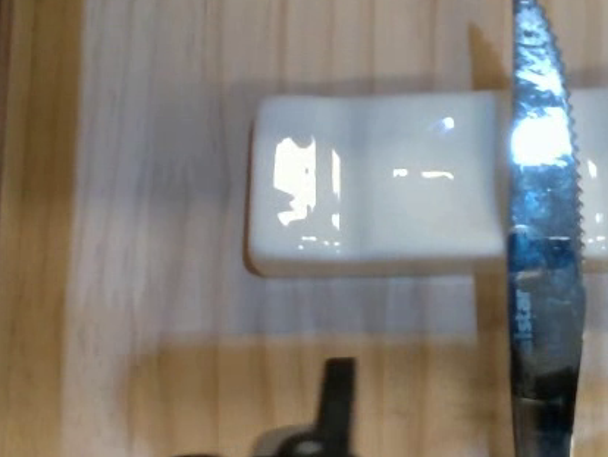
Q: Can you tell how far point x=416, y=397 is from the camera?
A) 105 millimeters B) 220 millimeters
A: B) 220 millimeters
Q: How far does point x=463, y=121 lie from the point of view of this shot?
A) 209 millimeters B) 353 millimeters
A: A) 209 millimeters
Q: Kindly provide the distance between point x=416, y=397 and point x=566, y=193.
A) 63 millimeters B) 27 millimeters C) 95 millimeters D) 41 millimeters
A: A) 63 millimeters
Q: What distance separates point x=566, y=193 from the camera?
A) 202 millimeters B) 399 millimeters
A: A) 202 millimeters
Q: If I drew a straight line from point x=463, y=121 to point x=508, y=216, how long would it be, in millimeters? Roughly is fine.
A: 25 millimeters
